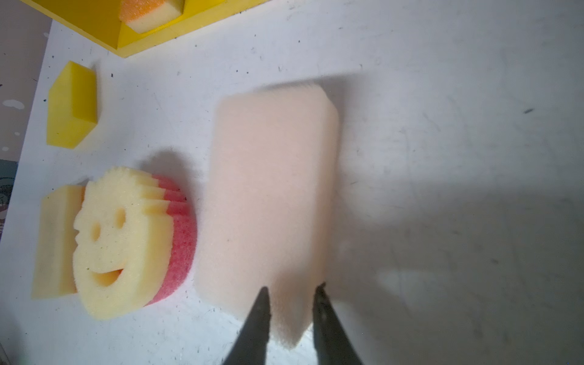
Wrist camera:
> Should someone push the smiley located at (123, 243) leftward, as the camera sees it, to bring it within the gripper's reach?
No.
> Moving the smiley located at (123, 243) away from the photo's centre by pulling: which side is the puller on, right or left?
Left.
